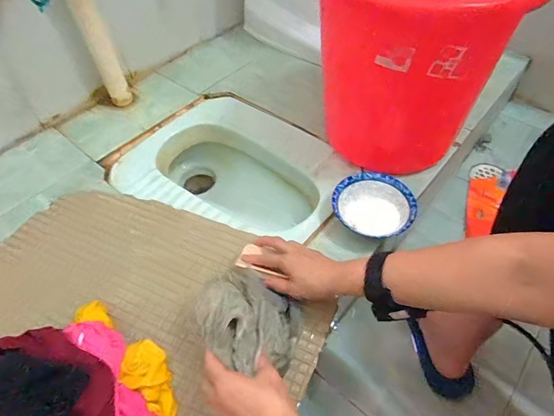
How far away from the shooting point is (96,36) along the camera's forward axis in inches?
30.50

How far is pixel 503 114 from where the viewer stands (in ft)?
3.083

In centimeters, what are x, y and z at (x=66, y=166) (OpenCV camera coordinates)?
(-44.1, -8.7, 77.0)

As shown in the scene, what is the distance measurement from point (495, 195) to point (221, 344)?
0.709 metres

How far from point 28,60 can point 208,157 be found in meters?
0.424

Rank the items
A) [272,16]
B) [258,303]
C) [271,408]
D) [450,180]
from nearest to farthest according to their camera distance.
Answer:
[271,408] < [258,303] < [450,180] < [272,16]

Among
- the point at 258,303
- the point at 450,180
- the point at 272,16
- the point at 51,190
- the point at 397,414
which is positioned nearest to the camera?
the point at 258,303

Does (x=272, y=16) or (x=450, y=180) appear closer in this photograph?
(x=450, y=180)

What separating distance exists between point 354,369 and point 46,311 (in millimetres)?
522

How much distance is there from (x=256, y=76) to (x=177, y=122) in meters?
0.239

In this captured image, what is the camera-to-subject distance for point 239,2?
99.3cm

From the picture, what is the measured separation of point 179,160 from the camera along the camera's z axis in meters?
0.930

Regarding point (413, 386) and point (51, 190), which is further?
point (51, 190)

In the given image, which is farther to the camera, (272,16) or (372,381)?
(272,16)

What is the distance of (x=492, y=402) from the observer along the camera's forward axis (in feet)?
1.886

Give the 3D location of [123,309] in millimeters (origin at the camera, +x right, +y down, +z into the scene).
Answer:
(-242, 160, 575)

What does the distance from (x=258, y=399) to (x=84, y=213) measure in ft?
1.697

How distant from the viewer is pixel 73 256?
0.648 metres

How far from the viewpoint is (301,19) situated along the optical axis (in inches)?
38.94

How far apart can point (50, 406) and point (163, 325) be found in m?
0.176

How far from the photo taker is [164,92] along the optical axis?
0.931 metres

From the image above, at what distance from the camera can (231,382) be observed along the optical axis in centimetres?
37.7

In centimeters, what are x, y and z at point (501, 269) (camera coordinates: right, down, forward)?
(21.7, 5.9, 33.8)
